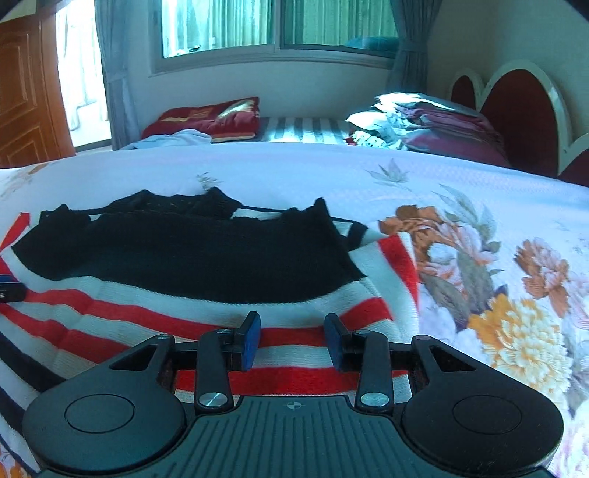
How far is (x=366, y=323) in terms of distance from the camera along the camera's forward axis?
0.516 feet

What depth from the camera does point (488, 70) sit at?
0.958 metres

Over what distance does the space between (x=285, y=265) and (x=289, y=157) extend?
225 mm

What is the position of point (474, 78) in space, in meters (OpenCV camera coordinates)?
(1.049, -1.009, 1.057)

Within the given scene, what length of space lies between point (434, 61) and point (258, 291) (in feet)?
6.092

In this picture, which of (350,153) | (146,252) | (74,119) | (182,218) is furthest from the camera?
(74,119)

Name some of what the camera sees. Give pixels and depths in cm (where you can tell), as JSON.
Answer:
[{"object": "wooden door", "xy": [26, 92]}, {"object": "bed sheet", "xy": [423, 191], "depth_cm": 31.2}]

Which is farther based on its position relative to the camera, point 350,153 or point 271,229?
point 350,153

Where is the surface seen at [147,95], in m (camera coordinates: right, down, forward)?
(-0.965, -1.068, 1.423)

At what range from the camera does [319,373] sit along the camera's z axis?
0.455 ft

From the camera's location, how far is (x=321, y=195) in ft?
0.981

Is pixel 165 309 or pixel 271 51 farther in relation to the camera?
pixel 271 51

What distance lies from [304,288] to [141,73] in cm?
196.1

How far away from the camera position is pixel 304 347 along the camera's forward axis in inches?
5.89

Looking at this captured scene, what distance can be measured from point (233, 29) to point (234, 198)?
184.0 cm

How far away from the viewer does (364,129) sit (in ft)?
3.463

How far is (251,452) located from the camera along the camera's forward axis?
0.041 meters

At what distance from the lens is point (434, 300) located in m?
0.195
